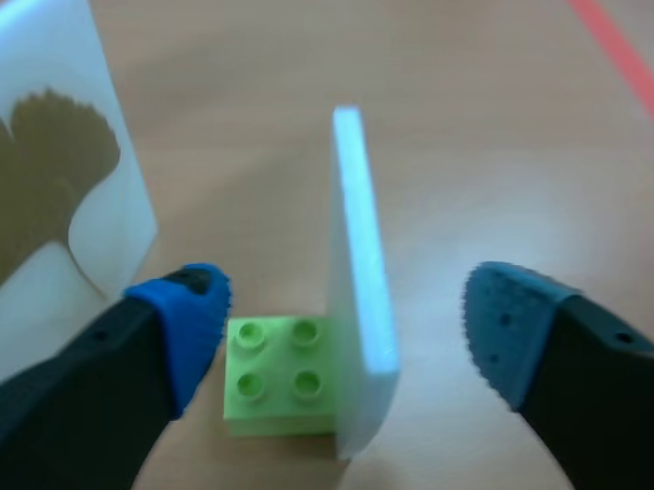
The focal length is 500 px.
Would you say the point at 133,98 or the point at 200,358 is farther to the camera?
the point at 133,98

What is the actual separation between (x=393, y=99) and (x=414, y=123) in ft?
0.062

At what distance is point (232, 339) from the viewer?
0.146 meters

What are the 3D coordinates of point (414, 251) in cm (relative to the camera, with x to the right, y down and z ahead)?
(3.4, 0.3, 19.8)

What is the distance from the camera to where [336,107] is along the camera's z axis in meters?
0.244

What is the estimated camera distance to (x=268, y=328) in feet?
0.491

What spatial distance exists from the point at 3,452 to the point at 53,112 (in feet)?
0.272

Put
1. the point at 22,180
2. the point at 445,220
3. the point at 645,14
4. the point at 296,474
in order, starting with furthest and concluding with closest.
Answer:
the point at 645,14 > the point at 445,220 > the point at 296,474 > the point at 22,180

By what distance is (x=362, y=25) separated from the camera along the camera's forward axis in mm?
287

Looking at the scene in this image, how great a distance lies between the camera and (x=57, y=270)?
0.131 meters

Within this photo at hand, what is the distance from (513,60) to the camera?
0.921 ft

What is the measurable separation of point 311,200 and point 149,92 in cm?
10.2

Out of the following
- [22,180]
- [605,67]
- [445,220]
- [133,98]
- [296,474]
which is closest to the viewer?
[22,180]

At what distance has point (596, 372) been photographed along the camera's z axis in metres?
0.090

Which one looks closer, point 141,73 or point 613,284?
point 613,284

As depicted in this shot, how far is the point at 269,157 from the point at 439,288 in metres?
0.093

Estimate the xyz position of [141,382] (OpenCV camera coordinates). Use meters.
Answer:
(-0.037, 0.028, 0.097)

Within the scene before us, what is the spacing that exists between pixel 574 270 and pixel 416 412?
9.1cm

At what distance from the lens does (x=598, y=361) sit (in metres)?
0.090

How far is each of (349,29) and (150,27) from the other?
110 millimetres

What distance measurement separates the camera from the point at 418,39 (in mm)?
285

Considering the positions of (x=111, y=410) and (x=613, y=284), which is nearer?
(x=111, y=410)

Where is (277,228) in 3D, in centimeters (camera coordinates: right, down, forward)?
(-2.0, -0.7, 19.8)
